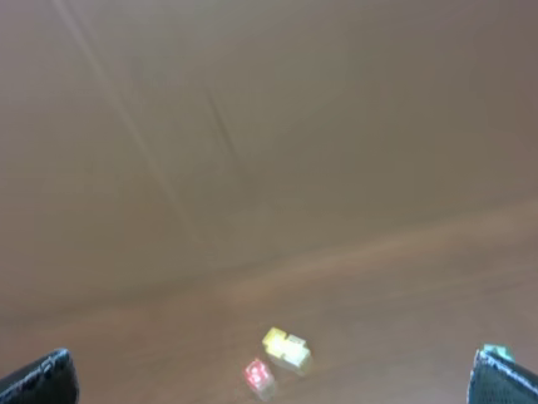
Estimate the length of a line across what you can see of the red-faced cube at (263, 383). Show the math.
Actual size ≈ 5.4 cm
Edge pixels: (249, 364), (271, 394)
Size in pixels = √((271 - 249)² + (394 - 364)²) = 37 px
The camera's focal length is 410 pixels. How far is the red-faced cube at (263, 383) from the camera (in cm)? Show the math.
Distance = focal length × actual size / size in pixels = 410 × 5.4 / 37 = 59.8 cm
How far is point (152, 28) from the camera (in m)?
0.56
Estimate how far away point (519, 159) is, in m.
0.65
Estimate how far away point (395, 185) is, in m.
0.69
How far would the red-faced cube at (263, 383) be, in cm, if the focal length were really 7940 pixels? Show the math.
Distance = focal length × actual size / size in pixels = 7940 × 5.4 / 37 = 1158.8 cm
